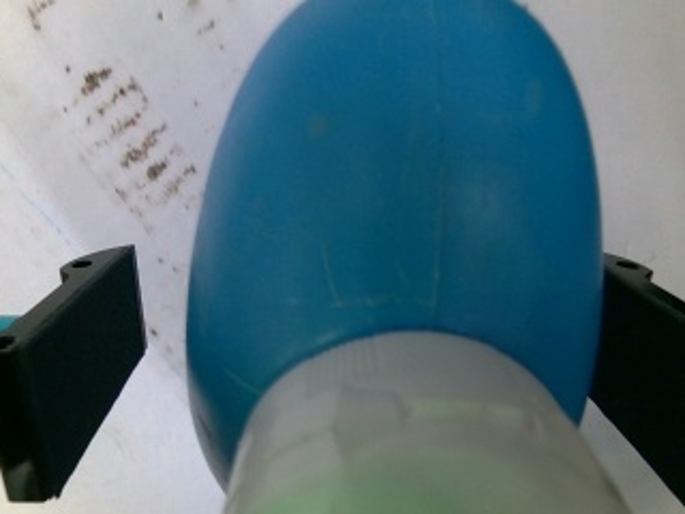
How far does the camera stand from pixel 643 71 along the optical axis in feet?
0.673

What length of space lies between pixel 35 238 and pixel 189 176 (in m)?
0.085

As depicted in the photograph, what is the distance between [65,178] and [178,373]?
0.115 metres

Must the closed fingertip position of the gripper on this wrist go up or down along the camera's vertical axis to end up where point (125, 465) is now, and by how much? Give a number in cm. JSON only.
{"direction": "down", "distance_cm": 11.8}

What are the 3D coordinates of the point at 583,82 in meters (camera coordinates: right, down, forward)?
(0.101, -0.074, 0.205)

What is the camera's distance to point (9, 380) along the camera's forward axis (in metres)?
0.061

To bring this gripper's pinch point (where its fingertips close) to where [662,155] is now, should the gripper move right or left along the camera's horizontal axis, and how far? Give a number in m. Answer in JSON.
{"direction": "right", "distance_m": 0.142}

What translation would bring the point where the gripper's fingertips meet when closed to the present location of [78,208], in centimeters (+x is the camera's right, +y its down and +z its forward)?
(-12.6, -3.0, 9.7)

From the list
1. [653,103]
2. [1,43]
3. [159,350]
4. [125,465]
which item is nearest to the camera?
[1,43]

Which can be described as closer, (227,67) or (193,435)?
(227,67)

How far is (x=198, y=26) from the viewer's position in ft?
0.607

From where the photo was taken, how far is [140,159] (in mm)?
204

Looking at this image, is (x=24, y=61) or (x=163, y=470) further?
(x=163, y=470)

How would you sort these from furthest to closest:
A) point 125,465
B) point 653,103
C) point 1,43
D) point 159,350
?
1. point 125,465
2. point 159,350
3. point 653,103
4. point 1,43

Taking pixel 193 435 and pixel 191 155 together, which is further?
pixel 193 435

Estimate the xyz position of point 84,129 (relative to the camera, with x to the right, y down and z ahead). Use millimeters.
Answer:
(-115, -57, 198)

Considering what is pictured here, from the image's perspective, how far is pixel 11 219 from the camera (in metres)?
0.211

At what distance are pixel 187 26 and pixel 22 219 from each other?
122 millimetres

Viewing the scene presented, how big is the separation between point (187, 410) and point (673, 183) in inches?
10.53

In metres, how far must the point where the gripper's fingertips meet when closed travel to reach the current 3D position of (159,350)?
0.165

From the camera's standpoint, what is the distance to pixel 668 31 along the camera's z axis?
0.200 metres

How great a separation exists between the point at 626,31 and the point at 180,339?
24.5 cm

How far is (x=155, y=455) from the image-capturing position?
265 mm

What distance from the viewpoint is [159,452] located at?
0.264 metres

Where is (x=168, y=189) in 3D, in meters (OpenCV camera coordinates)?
(-0.081, -0.031, 0.210)

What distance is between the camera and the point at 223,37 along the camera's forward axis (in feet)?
0.613

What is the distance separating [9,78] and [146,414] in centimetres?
18.2
